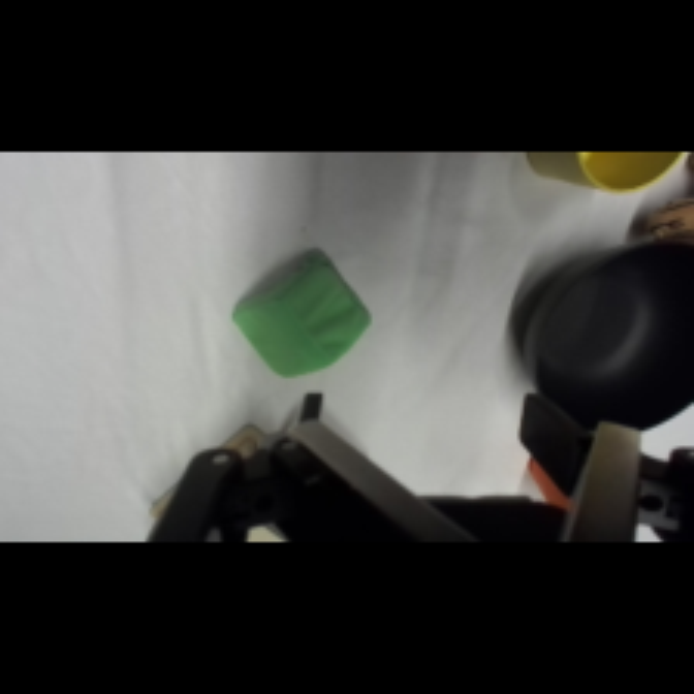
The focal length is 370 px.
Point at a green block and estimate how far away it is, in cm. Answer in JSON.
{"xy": [302, 314], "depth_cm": 29.8}
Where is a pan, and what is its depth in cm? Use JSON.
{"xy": [608, 333], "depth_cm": 37.4}
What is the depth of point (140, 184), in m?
0.294
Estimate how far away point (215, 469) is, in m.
0.096
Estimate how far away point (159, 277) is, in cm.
32.2
